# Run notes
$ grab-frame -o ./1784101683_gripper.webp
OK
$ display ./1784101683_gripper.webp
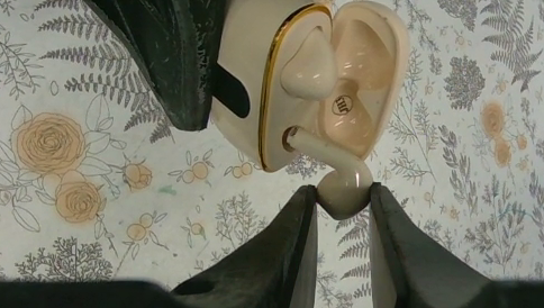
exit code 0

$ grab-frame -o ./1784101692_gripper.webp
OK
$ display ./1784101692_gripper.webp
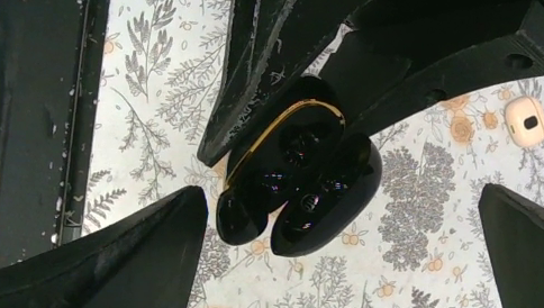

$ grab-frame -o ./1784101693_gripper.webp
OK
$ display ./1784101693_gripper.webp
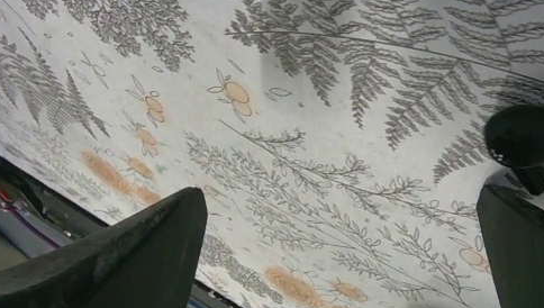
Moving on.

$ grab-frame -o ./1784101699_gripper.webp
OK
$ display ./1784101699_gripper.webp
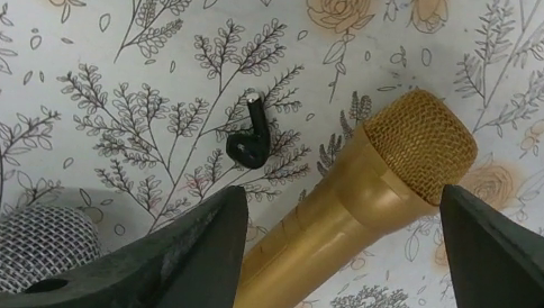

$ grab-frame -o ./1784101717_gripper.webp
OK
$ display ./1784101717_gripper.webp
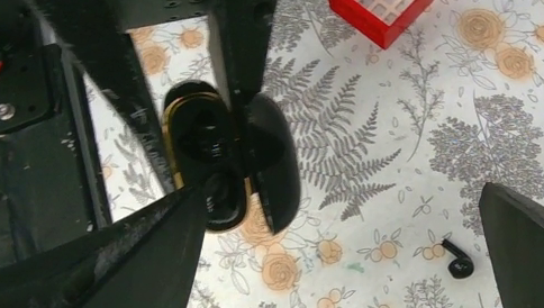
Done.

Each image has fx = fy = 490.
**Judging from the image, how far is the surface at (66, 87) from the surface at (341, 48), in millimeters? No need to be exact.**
242 mm

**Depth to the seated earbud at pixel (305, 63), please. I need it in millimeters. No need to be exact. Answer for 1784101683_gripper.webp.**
114 mm

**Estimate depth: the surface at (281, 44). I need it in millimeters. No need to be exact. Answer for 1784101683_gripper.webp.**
110 mm

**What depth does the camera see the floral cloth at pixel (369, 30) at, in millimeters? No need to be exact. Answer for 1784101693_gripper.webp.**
124 mm

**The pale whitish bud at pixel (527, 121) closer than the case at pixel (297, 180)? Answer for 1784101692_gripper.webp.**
no

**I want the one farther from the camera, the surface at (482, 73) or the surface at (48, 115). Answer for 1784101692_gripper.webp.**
the surface at (48, 115)

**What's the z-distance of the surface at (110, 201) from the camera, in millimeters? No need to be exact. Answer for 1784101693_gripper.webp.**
393 mm

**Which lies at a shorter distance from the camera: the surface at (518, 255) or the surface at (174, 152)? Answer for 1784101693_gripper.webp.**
the surface at (518, 255)

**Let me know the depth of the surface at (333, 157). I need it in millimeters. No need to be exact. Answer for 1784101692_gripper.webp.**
162 mm

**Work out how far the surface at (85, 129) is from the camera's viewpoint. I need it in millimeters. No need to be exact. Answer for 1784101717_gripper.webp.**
435 mm

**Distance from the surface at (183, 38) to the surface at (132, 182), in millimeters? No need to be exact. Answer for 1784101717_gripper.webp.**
132 mm

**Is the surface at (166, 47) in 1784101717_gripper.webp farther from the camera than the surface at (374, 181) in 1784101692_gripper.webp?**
yes

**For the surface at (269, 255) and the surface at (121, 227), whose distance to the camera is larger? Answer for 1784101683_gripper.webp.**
the surface at (121, 227)

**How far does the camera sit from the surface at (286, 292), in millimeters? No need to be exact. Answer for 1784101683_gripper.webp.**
75 mm

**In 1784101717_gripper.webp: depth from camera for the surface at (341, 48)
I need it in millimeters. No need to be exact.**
406 mm

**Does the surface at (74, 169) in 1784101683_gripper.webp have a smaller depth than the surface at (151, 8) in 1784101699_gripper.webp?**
no

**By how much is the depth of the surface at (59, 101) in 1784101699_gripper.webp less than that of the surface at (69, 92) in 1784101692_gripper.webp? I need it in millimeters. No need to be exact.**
217 mm

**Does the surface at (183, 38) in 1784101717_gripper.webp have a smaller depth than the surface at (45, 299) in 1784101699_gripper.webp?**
no

